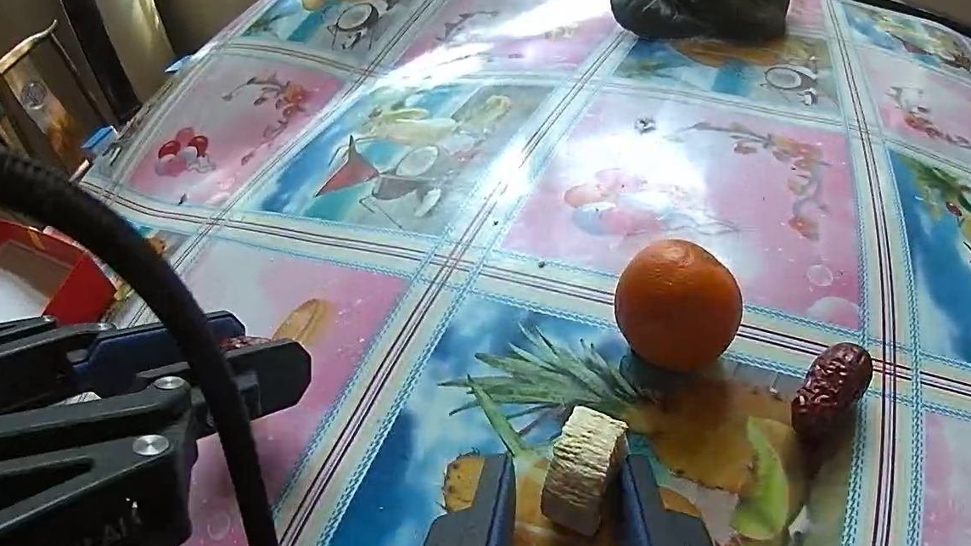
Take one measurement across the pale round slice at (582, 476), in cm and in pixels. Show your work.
Real size ≈ 2.9 cm
Edge pixels: (569, 531), (599, 412)
Apparent size = √((599 − 569)² + (531 − 412)²) = 123 px
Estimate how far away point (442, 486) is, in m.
0.134
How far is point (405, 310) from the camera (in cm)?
17.2
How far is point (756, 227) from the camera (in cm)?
18.0
